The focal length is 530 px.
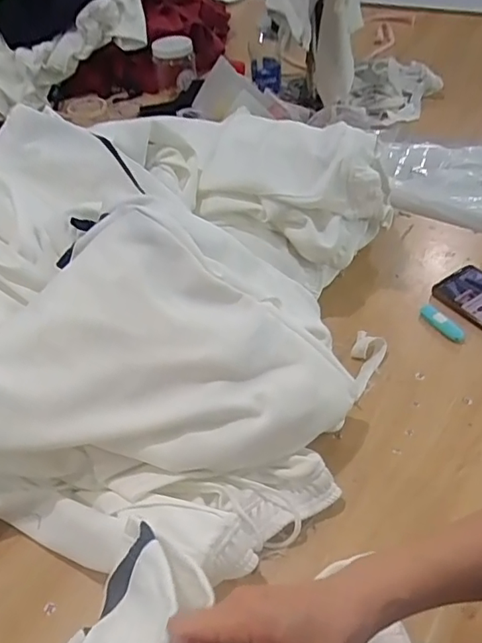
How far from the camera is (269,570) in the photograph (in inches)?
18.84

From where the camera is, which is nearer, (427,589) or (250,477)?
(427,589)

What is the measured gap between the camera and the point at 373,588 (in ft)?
0.99

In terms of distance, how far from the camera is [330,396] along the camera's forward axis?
1.746 feet

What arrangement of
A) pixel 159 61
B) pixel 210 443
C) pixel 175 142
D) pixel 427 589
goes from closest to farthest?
pixel 427 589 → pixel 210 443 → pixel 175 142 → pixel 159 61

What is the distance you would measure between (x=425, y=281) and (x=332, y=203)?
17.9 cm

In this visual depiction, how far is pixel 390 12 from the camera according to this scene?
144.8cm

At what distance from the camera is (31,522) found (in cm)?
51.9

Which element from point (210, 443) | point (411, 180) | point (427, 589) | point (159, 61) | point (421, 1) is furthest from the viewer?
point (421, 1)

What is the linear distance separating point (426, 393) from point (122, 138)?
452 mm

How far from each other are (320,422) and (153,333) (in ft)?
0.61

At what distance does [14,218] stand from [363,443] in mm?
458

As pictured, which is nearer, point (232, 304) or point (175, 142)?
point (232, 304)

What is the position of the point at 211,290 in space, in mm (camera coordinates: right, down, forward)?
(-28, -28, 517)

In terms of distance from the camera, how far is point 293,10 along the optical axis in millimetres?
985

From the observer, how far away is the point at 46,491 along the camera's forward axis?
0.53 m

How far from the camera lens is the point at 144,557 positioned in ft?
1.29

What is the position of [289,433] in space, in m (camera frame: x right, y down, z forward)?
(0.048, 0.111, 0.512)

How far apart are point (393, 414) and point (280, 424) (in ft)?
0.52

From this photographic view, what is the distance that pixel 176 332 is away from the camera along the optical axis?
0.49 m

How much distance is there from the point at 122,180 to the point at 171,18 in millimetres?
855

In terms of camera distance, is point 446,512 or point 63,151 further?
point 63,151

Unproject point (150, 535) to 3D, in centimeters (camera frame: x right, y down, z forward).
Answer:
(-7.2, 17.0, 40.6)
